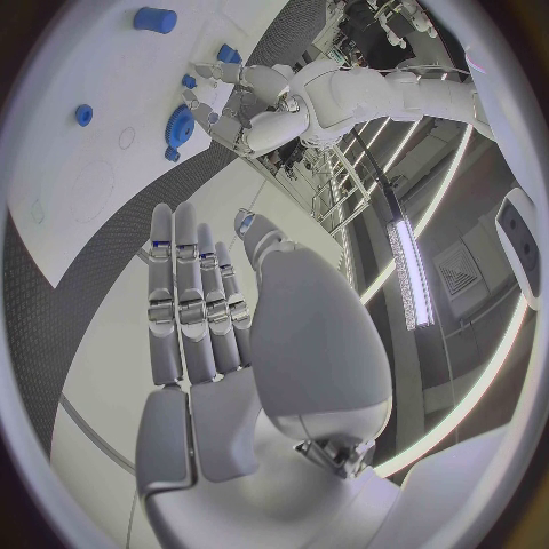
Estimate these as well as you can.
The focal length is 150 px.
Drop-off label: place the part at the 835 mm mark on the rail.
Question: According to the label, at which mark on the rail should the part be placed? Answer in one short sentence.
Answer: The part should be placed at the 835 mm mark.

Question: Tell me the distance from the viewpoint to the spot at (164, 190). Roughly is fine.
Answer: about 26 centimetres

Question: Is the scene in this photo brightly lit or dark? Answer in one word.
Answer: Bright

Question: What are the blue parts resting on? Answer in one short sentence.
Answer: The blue parts are resting on a white surface.

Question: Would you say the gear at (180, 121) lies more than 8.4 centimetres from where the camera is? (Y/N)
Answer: Y

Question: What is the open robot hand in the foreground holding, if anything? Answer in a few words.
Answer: Nothing, it is empty

